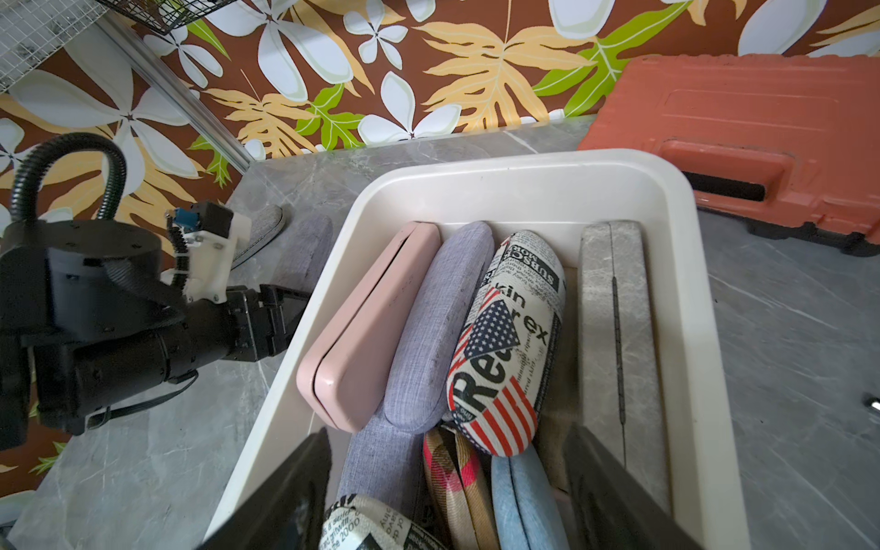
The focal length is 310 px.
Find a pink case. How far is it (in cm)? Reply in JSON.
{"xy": [343, 369], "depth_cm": 18.2}
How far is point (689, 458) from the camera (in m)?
0.122
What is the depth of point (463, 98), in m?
0.523
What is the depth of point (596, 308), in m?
0.178
